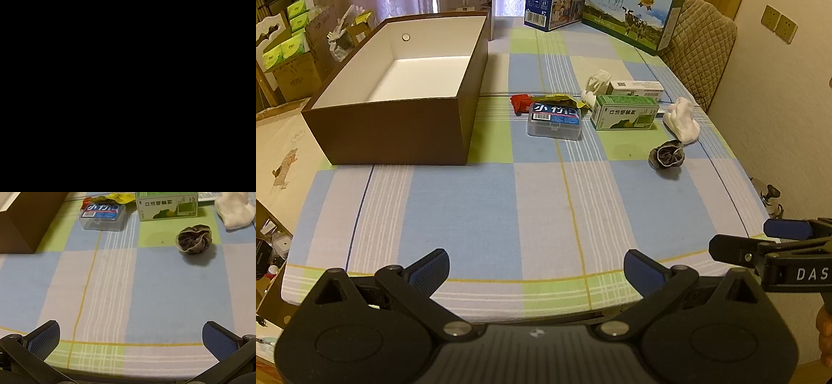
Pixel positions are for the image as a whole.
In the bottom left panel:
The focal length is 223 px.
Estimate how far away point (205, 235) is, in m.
0.320
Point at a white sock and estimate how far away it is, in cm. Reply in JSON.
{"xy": [235, 205], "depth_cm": 36.4}
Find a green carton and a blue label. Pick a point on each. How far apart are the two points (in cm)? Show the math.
Green carton: pixel (167, 202), depth ~ 38.9 cm
Blue label: pixel (103, 216), depth ~ 41.1 cm
Offset across the image ~ 12.1 cm
Depth offset = 41.1 - 38.9 = 2.2 cm
Total distance = sqrt(offset across the image**2 + depth offset**2) = sqrt(12.1**2 + 2.2**2) = 12.3 cm
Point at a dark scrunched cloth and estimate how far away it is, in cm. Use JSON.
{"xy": [195, 239], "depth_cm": 32.8}
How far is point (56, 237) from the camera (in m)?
0.444
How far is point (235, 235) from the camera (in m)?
0.366
